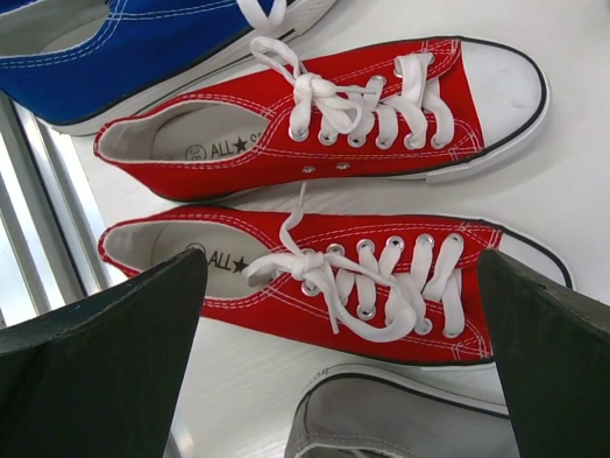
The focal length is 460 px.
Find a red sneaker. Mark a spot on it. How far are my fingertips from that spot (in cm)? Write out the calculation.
Where the fingertips would meet: pixel (339, 264), depth: about 14.9 cm
Red sneaker: pixel (433, 110), depth: about 24.8 cm
Ahead = object depth - fingertip depth = 24.8 - 14.9 = 9.9 cm
Right of the fingertips: about 4.8 cm
Down from the fingertips: about -7.0 cm
Straight-line distance = sqrt(ahead^2 + right^2 + down^2) = sqrt(9.9^2 + 4.8^2 + (-7.0)^2) = 13.0 cm
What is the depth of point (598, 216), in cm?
29.0
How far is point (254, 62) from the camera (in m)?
0.306
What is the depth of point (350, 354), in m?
0.282
